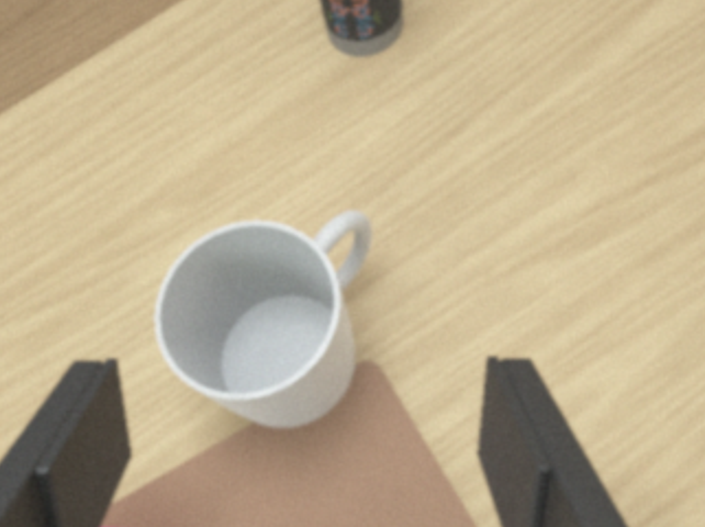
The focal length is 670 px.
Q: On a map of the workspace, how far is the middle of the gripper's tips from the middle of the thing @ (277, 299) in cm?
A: 10
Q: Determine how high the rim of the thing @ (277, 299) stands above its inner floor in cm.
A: 8
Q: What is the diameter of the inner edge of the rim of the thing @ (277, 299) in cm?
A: 8
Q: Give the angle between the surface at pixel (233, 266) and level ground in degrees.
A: 88
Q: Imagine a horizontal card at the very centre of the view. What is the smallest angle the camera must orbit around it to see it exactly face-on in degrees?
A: 26
